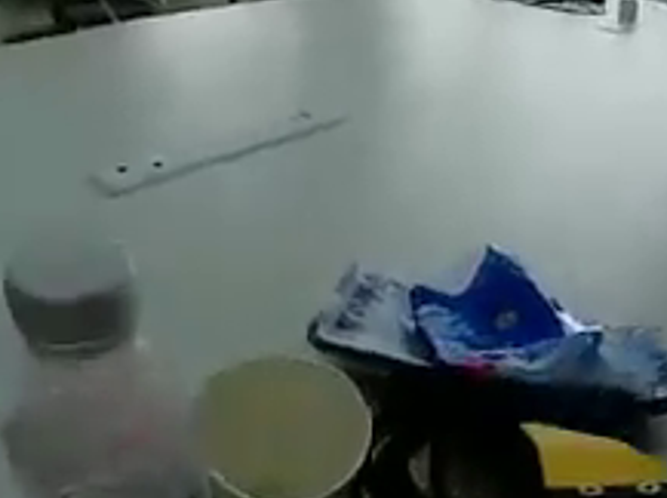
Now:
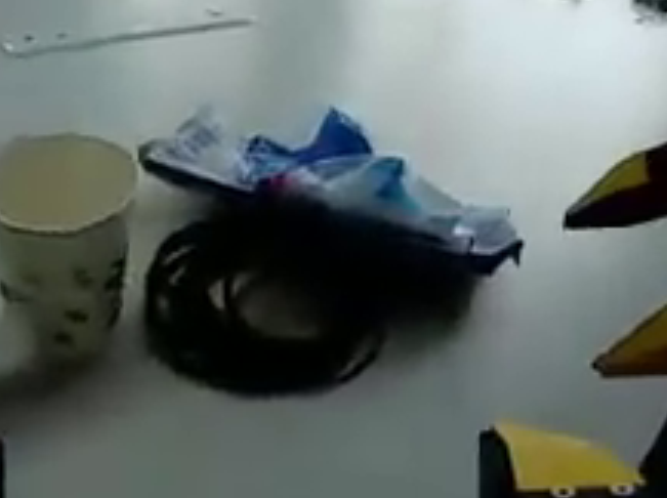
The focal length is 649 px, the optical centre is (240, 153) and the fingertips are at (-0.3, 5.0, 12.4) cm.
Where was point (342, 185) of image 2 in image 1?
[546, 364]
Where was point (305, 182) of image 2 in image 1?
[512, 366]
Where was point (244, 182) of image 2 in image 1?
[423, 355]
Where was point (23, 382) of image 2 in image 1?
out of view
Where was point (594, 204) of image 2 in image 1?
out of view
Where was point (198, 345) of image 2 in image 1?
out of view
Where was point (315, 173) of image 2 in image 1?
[519, 356]
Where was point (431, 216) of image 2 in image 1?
[623, 374]
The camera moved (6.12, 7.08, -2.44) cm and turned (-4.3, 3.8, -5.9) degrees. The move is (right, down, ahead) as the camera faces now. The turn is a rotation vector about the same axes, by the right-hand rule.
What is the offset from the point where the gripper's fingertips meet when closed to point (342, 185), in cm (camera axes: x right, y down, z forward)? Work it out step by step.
Match in image 1: (546, 364)
Lens distortion: too large to triangulate
Depth ≈ 29.3 cm
Right of the camera = (x − centre x) × depth / focal length = (342 − 240) × 29.3 / 649 = 4.6 cm
Down from the camera = (y − centre y) × depth / focal length = (185 − 153) × 29.3 / 649 = 1.4 cm
From the fingertips = (right, down, depth) − fingertips = (4.6, 1.4, 29.3) − (-0.3, 5.0, 12.4) = (4.9, -3.6, 16.9) cm
Would the fingertips close on that exact spot? no
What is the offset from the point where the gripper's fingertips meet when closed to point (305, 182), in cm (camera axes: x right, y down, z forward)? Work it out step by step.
Match in image 1: (512, 366)
Lens distortion: too large to triangulate
Depth ≈ 29.5 cm
Right of the camera = (x − centre x) × depth / focal length = (305 − 240) × 29.5 / 649 = 3.0 cm
Down from the camera = (y − centre y) × depth / focal length = (182 − 153) × 29.5 / 649 = 1.3 cm
From the fingertips = (right, down, depth) − fingertips = (3.0, 1.3, 29.5) − (-0.3, 5.0, 12.4) = (3.3, -3.7, 17.1) cm
Would the fingertips close on that exact spot? no
